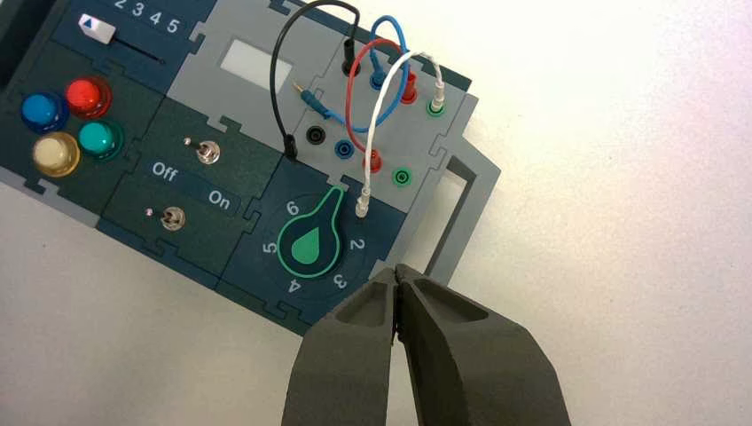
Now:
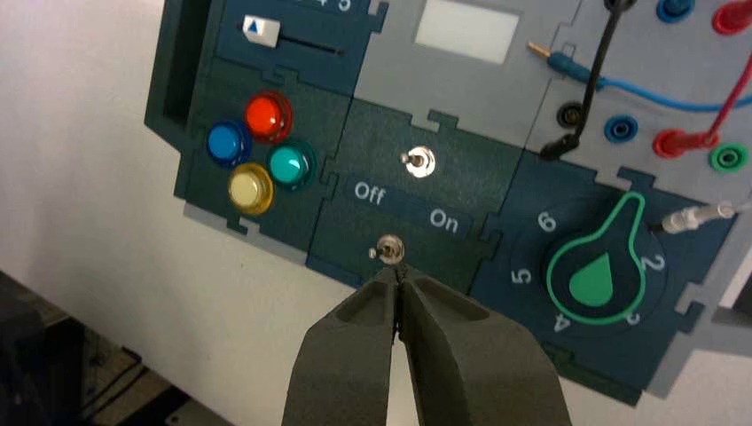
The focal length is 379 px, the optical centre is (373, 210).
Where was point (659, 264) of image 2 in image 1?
[361, 244]
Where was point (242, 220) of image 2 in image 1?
[42, 181]
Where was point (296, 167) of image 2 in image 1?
[105, 141]
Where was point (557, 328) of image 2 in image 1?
[290, 290]
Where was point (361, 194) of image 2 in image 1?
[157, 171]
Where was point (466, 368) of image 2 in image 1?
on the gripper
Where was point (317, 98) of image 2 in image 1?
[135, 90]
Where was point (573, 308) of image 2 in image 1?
[293, 266]
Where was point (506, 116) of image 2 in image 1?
[274, 129]
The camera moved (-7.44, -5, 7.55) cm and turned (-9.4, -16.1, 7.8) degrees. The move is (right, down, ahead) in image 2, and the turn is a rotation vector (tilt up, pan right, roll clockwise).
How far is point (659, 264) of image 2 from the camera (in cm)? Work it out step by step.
In image 1: (361, 244)
Lens distortion: small
With the camera's turn undone = (361, 244) rotated by (9.4, 16.1, -7.8) degrees = (470, 175)
Disparity in x = 470 - 659 = -189 px
Pixels from centre = 470 - 373 = 97 px
Depth = (focal length · move right - pixels from centre · move ahead) / disparity = (379 · (-7.44) - 97 · 7.55) / (-189) = (-2819.76 - 732.35) / (-189) = -3552.11 / (-189) = 18.8 cm
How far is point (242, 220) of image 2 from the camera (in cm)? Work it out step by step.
In image 1: (42, 181)
Lens distortion: small
With the camera's turn undone = (42, 181) rotated by (9.4, 16.1, -7.8) degrees = (188, 160)
Disparity in y = 160 - 220 = -60 px
Pixels from centre = 160 - 210 = -50 px
Depth = (focal length · move down - pixels from centre · move ahead) / disparity = (379 · (-5) - (-50) · 7.55) / (-60) = (-1895 - (-377.5)) / (-60) = -1517.5 / (-60) = 25.3 cm
